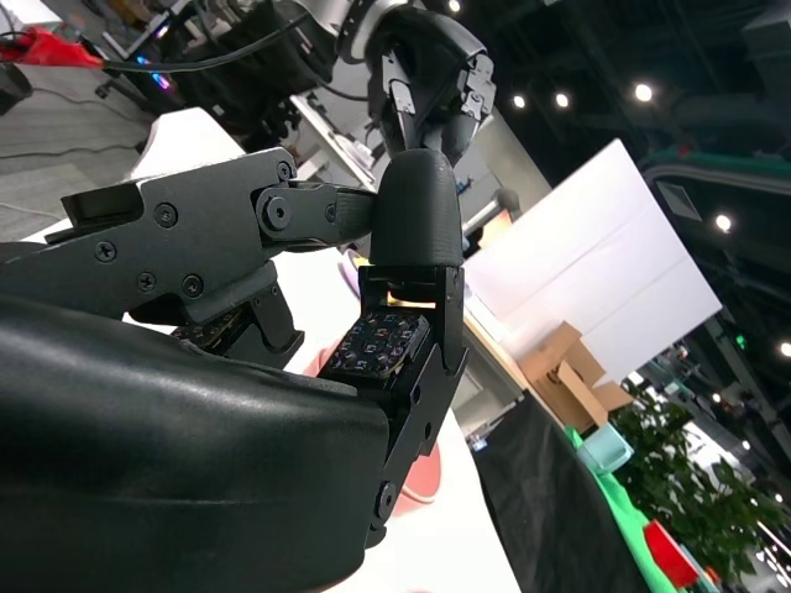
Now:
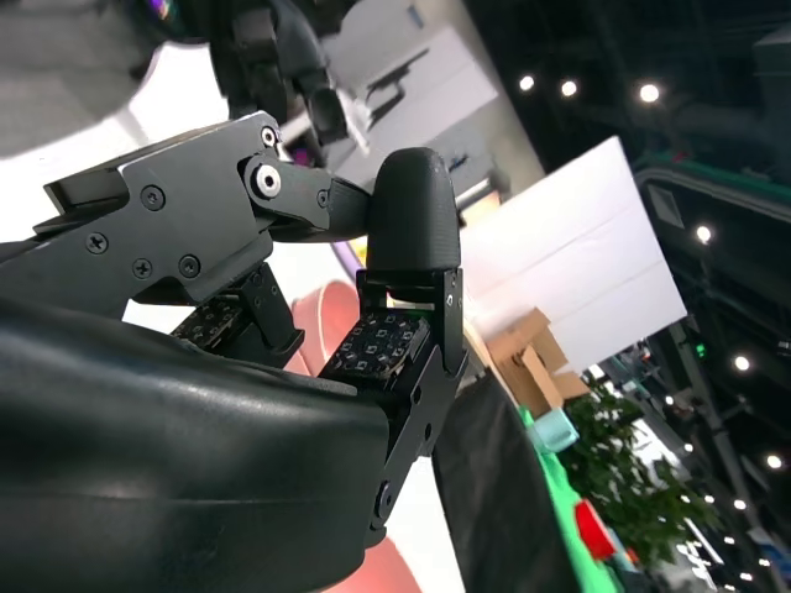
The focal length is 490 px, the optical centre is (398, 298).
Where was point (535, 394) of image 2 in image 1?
[577, 410]
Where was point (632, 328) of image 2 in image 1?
[665, 329]
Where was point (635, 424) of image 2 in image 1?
[686, 427]
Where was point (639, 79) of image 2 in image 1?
[631, 81]
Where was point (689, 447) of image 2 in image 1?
[746, 445]
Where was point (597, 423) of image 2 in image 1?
[645, 431]
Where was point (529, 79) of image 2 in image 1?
[521, 99]
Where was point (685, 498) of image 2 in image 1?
[753, 501]
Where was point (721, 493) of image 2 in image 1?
[788, 489]
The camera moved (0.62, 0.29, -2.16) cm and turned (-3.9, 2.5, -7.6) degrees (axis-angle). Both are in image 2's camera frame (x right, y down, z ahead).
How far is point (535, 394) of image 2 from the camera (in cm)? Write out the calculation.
Same point in image 1: (577, 410)
Lens distortion: small
Without the rotation = (577, 410) rotated by (3.9, -2.5, 7.6) degrees = (537, 395)
Parallax in x = 537 - 535 = 2 px, too small to triangulate
Depth ≈ 226.0 cm
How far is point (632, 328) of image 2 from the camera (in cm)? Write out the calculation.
Same point in image 1: (665, 329)
Lens distortion: small
Without the rotation = (665, 329) rotated by (3.9, -2.5, 7.6) degrees = (633, 328)
Parallax in x = 633 - 632 = 1 px, too small to triangulate
Depth ≈ 252.9 cm
